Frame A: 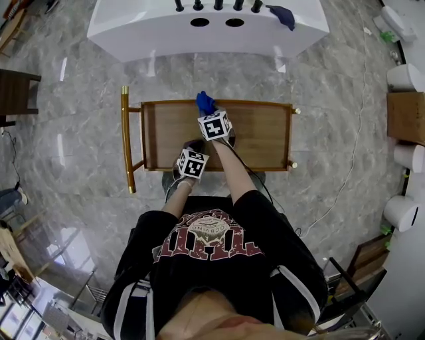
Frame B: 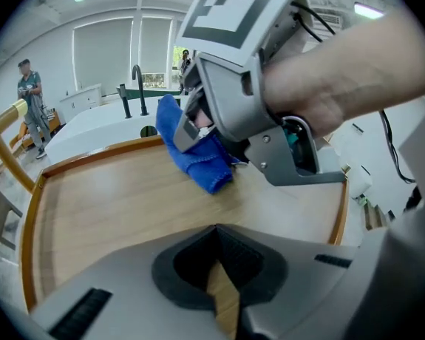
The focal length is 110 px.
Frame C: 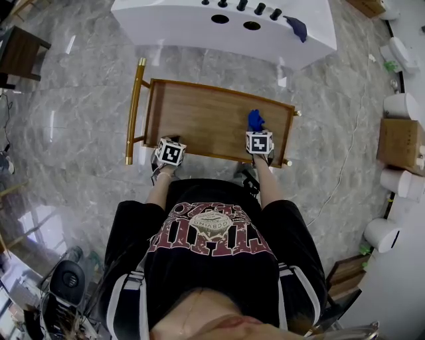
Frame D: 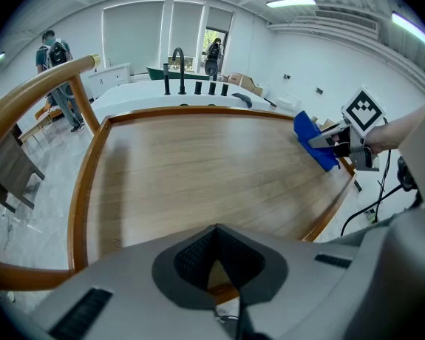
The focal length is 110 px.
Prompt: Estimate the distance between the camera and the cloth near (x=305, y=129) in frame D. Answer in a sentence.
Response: The camera's distance to the cloth near (x=305, y=129) in frame D comes out to 22.2 centimeters.

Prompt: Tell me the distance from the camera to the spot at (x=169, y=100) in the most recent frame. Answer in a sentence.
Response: From where the picture was taken, the spot at (x=169, y=100) in the most recent frame is about 61.1 centimeters away.

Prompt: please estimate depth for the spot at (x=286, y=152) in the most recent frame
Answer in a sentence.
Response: The distance between the lens and the spot at (x=286, y=152) in the most recent frame is 20.5 centimeters.

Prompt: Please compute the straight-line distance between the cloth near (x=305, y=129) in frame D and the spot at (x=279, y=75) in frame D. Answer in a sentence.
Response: distance from the cloth near (x=305, y=129) in frame D to the spot at (x=279, y=75) in frame D is roughly 404.8 centimeters

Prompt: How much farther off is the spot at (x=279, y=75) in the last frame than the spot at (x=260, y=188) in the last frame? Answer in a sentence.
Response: Depth-wise, the spot at (x=279, y=75) in the last frame exceeds the spot at (x=260, y=188) in the last frame by 235.3 centimeters.

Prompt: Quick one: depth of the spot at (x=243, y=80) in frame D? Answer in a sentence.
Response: The camera sees the spot at (x=243, y=80) in frame D at a depth of 219.5 centimeters.

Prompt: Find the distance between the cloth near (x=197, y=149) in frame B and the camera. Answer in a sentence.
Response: The range from the camera to the cloth near (x=197, y=149) in frame B is 14.5 centimeters.

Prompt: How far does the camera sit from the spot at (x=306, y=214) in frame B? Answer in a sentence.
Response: Along the camera's viewing axis, the spot at (x=306, y=214) in frame B is 13.2 centimeters out.

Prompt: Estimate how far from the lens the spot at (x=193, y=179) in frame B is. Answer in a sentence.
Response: Along the camera's viewing axis, the spot at (x=193, y=179) in frame B is 14.6 centimeters out.

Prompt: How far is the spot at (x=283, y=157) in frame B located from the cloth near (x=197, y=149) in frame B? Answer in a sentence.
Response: The cloth near (x=197, y=149) in frame B lies at a distance from the spot at (x=283, y=157) in frame B of about 10.1 centimeters.

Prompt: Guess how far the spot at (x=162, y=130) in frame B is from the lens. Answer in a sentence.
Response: Measured from the camera, the spot at (x=162, y=130) in frame B is 16.0 centimeters away.

